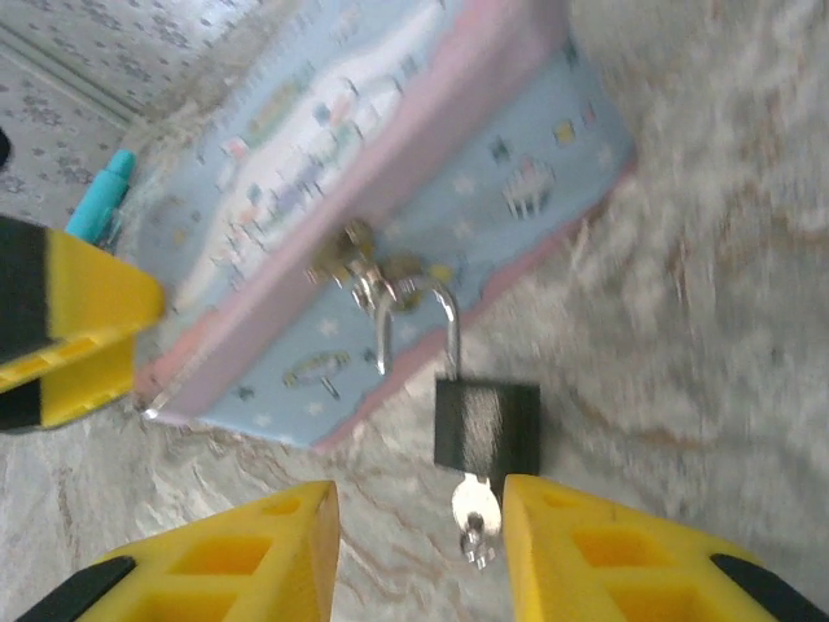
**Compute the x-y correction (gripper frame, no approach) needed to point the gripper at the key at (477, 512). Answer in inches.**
To center the key at (477, 512) on the tool axis, the gripper moves 0.7 in to the right and 1.8 in down.

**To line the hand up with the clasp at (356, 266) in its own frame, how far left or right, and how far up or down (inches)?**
It's 0.7 in to the left and 0.9 in up in the gripper's frame.

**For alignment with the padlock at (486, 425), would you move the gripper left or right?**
Right, as far as I can tell.

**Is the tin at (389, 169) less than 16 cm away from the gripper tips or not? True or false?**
True

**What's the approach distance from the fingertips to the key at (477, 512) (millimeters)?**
40 mm more.

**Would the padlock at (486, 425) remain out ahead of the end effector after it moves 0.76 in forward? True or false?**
True

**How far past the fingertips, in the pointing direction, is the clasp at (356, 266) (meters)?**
About 0.064 m.

